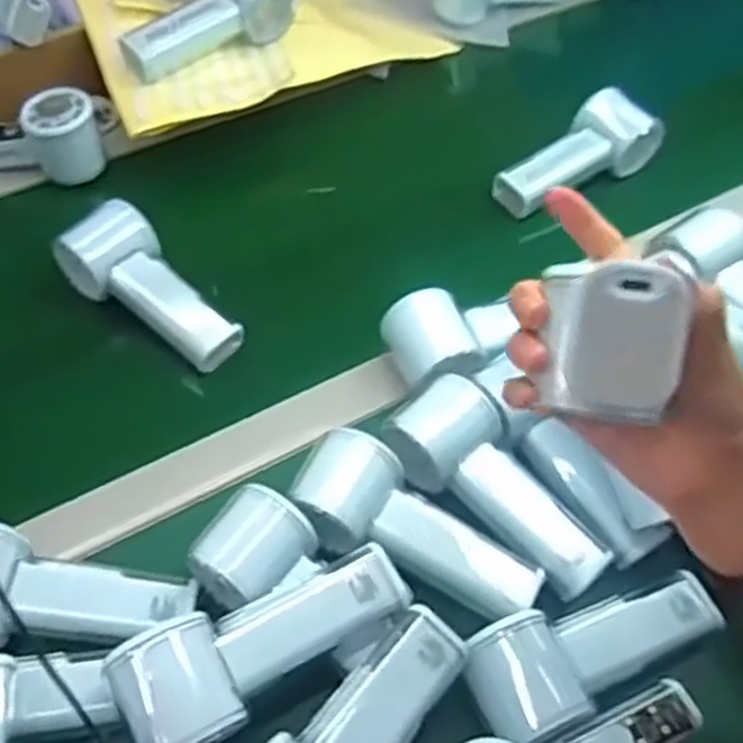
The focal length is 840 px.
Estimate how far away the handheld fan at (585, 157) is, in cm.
72.2
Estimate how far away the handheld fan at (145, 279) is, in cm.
61.3
